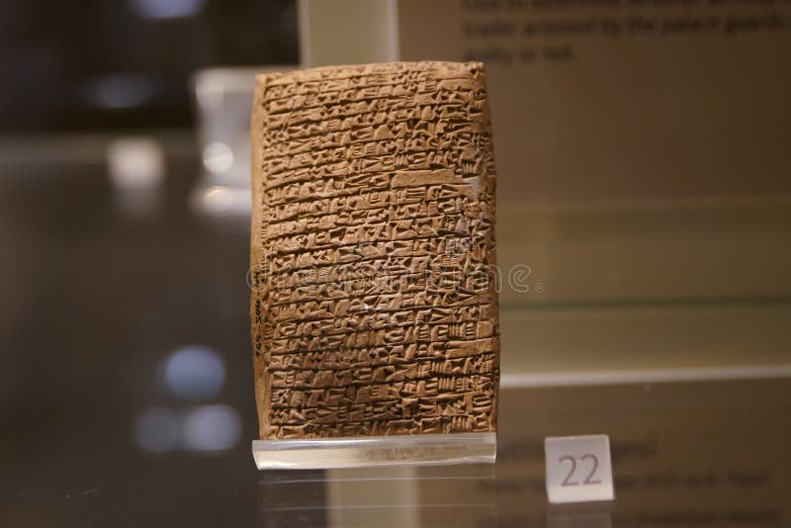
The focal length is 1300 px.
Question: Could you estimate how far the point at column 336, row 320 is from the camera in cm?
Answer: 39.8

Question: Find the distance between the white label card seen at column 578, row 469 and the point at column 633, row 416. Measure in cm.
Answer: 5.8

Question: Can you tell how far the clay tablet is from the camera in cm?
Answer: 39.8

